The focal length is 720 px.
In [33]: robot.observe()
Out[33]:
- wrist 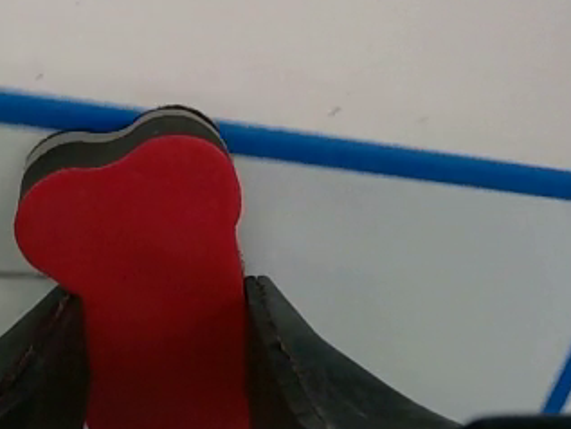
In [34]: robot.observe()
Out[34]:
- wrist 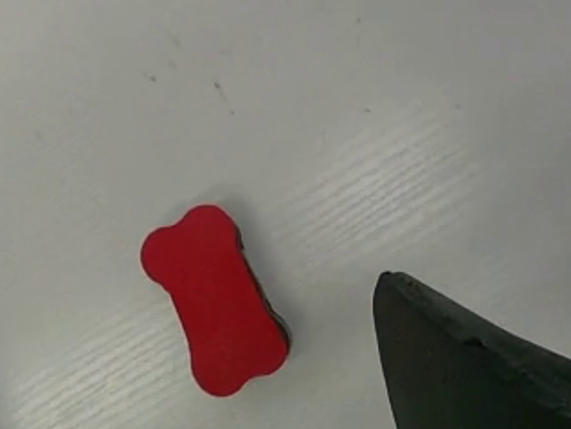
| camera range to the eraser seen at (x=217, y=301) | 28.4 cm |
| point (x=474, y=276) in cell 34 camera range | 28.6 cm |
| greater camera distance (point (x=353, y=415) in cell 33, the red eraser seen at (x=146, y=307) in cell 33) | the red eraser seen at (x=146, y=307) in cell 33 |
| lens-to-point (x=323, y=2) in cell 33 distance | 34.5 cm |
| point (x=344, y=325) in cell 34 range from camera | 28.8 cm |
